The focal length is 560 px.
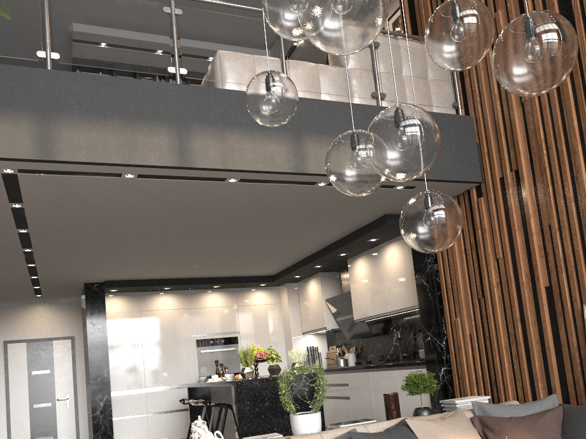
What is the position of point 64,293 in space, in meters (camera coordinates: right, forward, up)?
(-3.39, 8.26, -1.10)

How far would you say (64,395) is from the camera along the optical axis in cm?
831

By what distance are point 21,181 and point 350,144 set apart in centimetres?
275

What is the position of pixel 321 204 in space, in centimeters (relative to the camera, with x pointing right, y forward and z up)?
(26, 508, 13)

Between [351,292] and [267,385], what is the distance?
2.24 metres

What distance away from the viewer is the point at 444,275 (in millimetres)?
5347

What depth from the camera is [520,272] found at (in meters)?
4.41

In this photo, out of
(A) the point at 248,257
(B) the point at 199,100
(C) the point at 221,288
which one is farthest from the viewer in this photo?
(C) the point at 221,288

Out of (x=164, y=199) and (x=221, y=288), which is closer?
(x=164, y=199)

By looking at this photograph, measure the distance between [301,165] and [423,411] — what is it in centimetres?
203

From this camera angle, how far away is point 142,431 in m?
7.61

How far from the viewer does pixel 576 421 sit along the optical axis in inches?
130

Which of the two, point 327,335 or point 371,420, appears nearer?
point 371,420

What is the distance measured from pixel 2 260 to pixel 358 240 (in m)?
3.80

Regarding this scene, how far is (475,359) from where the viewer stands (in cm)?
486

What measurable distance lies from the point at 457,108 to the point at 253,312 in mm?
4751

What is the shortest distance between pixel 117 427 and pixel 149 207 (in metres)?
4.29

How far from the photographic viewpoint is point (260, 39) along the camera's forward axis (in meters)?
4.51

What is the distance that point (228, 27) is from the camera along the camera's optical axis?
4.43m

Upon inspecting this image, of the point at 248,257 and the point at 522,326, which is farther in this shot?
the point at 248,257

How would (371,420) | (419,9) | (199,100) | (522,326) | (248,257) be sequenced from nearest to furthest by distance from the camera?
(371,420) < (199,100) < (522,326) < (419,9) < (248,257)

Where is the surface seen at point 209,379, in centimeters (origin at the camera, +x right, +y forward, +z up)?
(-99, 646, -190)

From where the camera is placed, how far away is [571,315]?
3.97 metres
